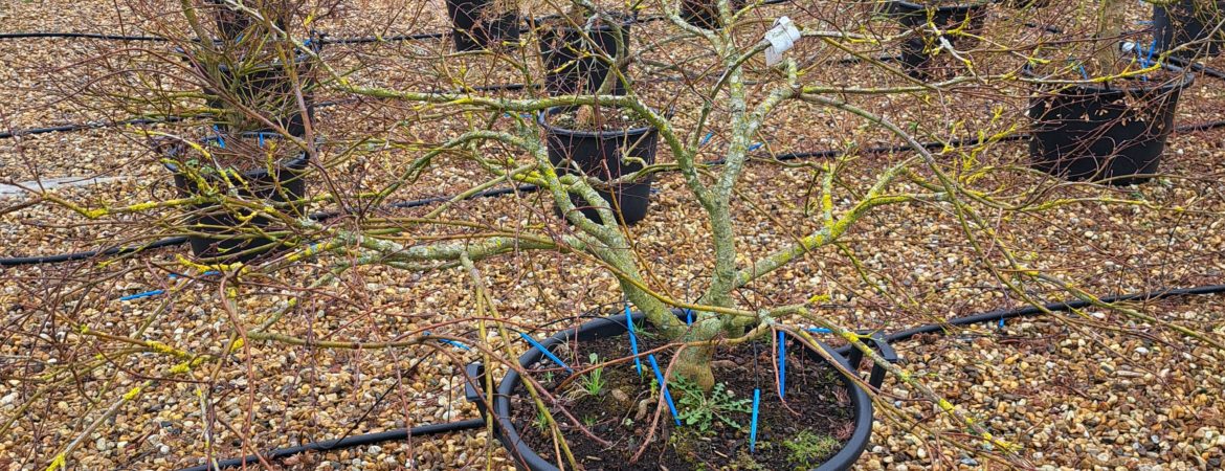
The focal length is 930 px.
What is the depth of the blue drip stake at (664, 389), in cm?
239.1
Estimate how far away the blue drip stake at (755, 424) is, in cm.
233.7
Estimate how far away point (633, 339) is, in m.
2.580
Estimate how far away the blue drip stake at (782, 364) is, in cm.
234.4
